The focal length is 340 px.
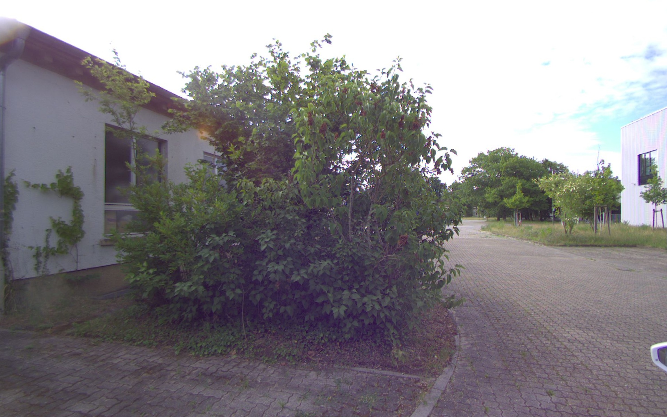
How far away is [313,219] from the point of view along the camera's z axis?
4713mm

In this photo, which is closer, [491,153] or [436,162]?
[436,162]

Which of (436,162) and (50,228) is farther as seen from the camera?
(50,228)

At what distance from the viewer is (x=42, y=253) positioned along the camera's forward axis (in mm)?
5579

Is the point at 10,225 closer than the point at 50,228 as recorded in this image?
Yes

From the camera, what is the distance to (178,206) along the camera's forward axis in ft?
13.6

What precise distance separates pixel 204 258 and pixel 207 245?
16cm

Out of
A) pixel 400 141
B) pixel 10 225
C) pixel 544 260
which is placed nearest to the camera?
pixel 400 141

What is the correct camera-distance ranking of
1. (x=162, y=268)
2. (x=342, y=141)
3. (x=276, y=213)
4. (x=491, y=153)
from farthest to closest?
(x=491, y=153), (x=162, y=268), (x=276, y=213), (x=342, y=141)

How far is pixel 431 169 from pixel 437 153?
0.15 m

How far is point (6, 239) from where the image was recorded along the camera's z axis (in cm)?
517

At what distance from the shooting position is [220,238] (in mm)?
4287

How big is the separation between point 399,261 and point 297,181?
1349mm

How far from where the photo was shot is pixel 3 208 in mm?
5113

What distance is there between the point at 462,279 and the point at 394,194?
18.0 ft

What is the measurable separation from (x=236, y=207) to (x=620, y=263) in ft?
45.4

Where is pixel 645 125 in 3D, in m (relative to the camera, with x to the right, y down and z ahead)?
(40.96, -10.92, 45.29)

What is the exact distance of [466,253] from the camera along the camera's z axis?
14579 millimetres

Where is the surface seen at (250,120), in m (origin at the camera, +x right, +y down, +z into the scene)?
(-1.20, -1.22, 4.79)

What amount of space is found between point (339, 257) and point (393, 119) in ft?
5.18

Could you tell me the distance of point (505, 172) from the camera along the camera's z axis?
76.1 meters

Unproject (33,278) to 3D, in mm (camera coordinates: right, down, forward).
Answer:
(-4893, 1049, 5533)

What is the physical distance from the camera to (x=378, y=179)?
346 centimetres
